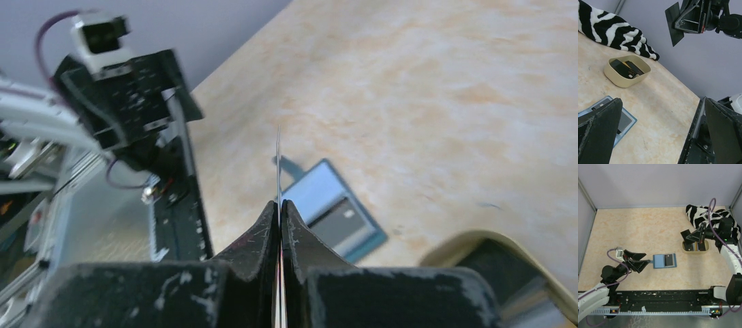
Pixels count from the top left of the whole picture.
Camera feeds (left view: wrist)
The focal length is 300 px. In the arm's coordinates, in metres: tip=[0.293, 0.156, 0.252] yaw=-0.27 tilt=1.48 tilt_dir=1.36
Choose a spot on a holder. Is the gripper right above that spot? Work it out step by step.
Holder: pixel (327, 205)
Going straight down, the gripper lands at: (393, 291)
Gap right in the picture ≈ -0.066 m
Gap up in the picture ≈ 0.118 m
Picture right, in the arm's axes = (cos(yaw), sin(yaw)) = (cos(-0.27), sin(-0.27)) = (0.964, -0.267)
Picture up, in the arm's axes = (-sin(yaw), cos(yaw)) = (0.267, 0.964)
Move = gap right × picture right + gap up × picture up = -0.066 × (0.964, -0.267) + 0.118 × (0.267, 0.964) = (-0.032, 0.131) m
Goal = tip + move = (0.293, 0.156) + (-0.032, 0.131) = (0.261, 0.287) m
Distance to move = √((-0.032)² + 0.131²) = 0.135 m
Lined up (within 0.02 m)? 0.135 ≥ 0.02, so no
